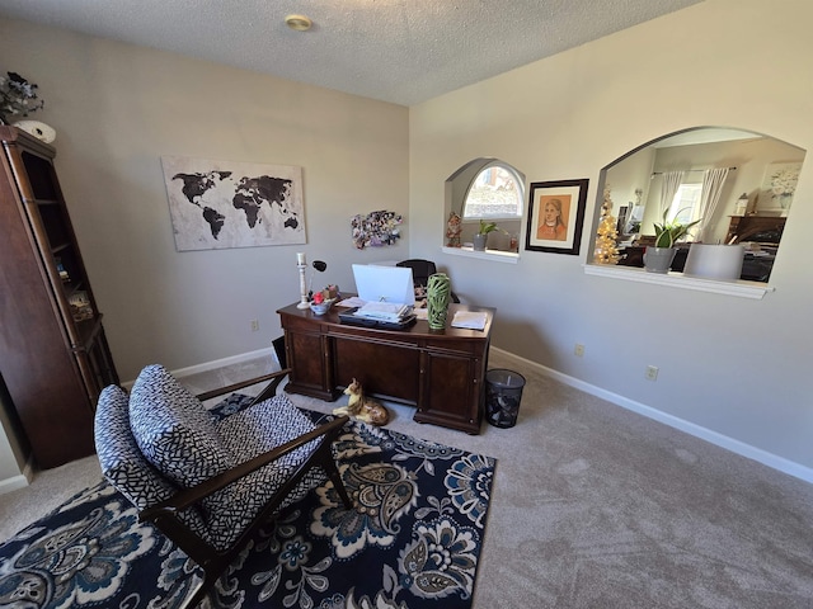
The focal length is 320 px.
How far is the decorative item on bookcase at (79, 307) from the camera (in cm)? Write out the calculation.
Edge pixels: (76, 290), (85, 319)
Physical span ≈ 21.7 cm
Apparent span = √((85 − 76)² + (319 − 290)²) = 30 px
Depth = focal length × physical span ÷ apparent span = 320 × 21.7 ÷ 30 = 231.5 cm
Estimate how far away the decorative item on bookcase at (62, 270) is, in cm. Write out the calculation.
Edge pixels: (56, 256), (68, 282)
Physical span ≈ 19.4 cm
Apparent span = √((68 − 56)² + (282 − 256)²) = 29 px
Depth = focal length × physical span ÷ apparent span = 320 × 19.4 ÷ 29 = 214.1 cm
